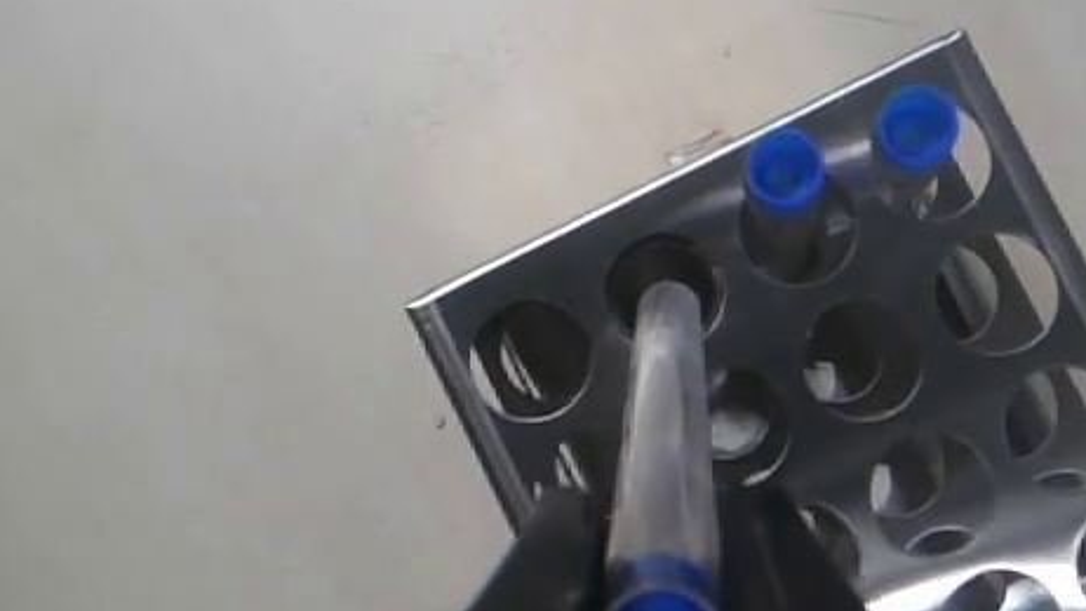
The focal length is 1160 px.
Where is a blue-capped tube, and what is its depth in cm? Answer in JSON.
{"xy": [786, 160], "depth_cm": 17.0}
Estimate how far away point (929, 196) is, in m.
0.201
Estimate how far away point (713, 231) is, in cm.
20.0
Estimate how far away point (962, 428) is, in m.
0.199
